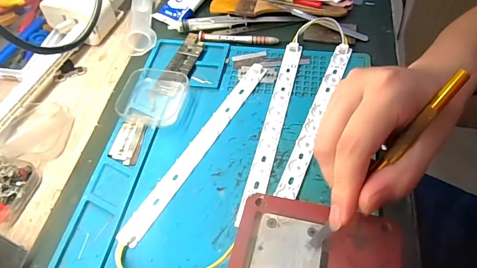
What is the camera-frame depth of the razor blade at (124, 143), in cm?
33.7
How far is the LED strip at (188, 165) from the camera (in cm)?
33.3
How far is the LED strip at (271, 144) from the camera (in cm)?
34.4
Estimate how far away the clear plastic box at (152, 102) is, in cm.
35.9
